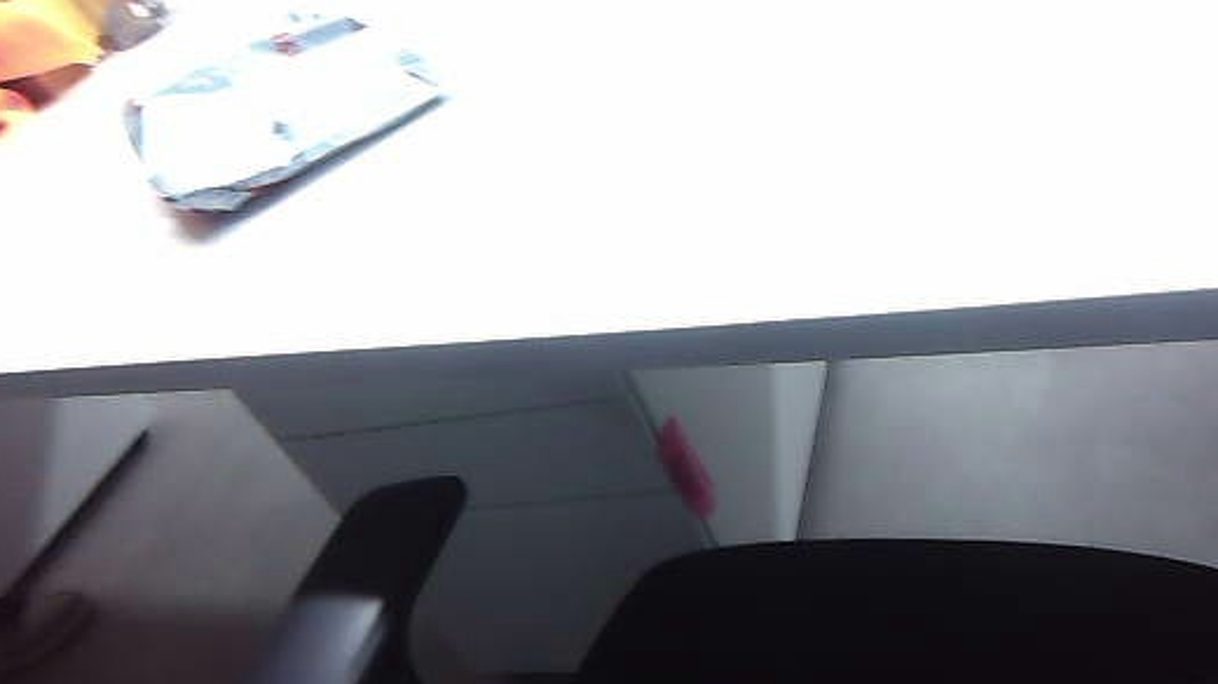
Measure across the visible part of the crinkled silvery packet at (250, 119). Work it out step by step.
Physical size: about 21.2 cm
Opposite edges: (146, 172), (395, 47)
Size in the image = sqrt((395 - 146)^2 + (172 - 47)^2) = 279 px
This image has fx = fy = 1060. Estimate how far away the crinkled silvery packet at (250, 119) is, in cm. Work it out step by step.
Depth = focal length * physical size / size in the image = 1060 * 21.2 / 279 = 80.5 cm
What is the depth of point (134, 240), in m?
0.825
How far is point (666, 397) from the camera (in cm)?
101.5
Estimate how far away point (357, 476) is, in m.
1.180
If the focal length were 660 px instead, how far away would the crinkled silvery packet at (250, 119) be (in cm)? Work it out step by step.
Depth = focal length * physical size / size in the image = 660 * 21.2 / 279 = 50.2 cm
